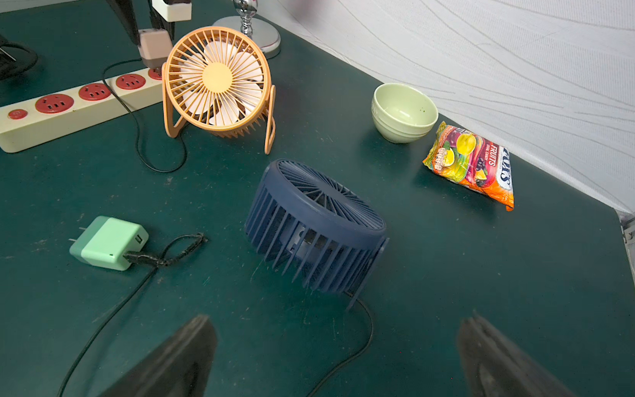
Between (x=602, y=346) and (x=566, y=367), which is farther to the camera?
(x=602, y=346)

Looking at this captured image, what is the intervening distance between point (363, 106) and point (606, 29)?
395 millimetres

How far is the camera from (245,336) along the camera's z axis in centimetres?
26.5

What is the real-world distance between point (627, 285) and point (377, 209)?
0.41m

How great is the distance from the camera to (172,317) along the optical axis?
0.27m

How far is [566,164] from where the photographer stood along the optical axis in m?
0.49

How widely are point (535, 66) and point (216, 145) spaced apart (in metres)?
0.57

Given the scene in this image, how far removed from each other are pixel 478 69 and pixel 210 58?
488 mm

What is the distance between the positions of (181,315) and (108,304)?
0.224ft

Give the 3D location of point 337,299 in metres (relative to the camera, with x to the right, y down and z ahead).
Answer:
(0.024, 0.107, 0.299)

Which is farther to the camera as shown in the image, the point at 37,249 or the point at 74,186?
the point at 74,186

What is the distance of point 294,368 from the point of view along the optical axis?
0.26m

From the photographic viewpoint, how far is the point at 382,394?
255 millimetres

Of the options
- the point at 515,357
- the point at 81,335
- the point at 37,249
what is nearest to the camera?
the point at 515,357

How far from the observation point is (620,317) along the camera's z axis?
0.35 meters

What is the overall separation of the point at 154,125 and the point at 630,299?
0.76 meters

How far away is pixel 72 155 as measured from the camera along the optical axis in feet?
1.15

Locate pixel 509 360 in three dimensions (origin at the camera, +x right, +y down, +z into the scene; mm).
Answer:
(54, 42, 71)

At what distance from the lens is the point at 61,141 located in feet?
1.18

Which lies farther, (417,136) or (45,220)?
(417,136)

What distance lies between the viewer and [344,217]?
0.709ft

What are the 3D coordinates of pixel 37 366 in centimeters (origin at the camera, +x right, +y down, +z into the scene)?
(-23.0, 12.8, 23.1)

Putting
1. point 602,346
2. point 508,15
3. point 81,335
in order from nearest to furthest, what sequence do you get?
point 81,335 → point 602,346 → point 508,15
